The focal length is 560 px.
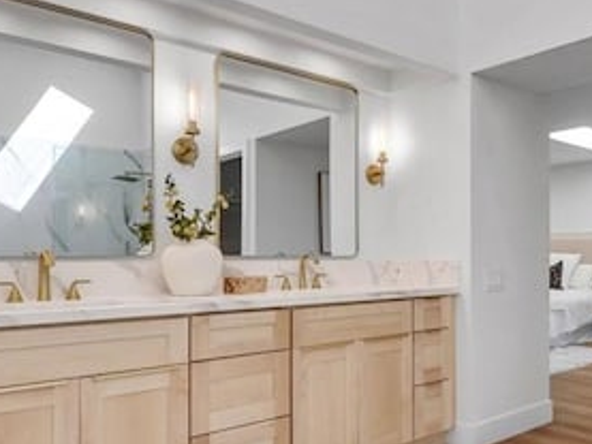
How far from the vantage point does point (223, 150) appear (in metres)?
2.92

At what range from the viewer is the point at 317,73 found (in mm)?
3278

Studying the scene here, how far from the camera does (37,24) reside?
2.53 metres

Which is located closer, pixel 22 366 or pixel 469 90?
pixel 22 366

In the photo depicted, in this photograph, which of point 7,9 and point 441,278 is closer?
point 7,9

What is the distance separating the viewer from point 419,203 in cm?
336

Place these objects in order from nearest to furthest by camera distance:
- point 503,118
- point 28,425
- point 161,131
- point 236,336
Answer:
point 28,425 < point 236,336 < point 161,131 < point 503,118

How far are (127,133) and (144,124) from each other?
0.29 ft

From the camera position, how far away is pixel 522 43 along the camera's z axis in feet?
9.33

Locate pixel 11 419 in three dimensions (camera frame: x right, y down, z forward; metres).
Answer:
(-0.85, 0.62, 1.86)

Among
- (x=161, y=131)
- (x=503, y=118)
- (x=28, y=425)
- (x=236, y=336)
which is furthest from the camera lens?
(x=503, y=118)

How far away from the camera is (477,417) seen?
3.02 m

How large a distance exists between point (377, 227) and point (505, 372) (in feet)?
3.87

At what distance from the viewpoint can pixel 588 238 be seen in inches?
294

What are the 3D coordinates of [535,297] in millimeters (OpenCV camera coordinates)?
(1544, 487, 3390)

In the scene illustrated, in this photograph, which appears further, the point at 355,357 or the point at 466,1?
the point at 466,1

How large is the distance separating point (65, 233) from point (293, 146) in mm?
1291

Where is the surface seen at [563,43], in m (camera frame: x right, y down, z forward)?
(1.32, -0.87, 2.64)

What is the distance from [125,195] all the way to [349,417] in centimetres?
144

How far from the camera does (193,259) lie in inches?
99.6

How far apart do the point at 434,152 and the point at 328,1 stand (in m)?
1.06

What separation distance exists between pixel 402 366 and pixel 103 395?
4.81 feet

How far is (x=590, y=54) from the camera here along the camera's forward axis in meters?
2.73
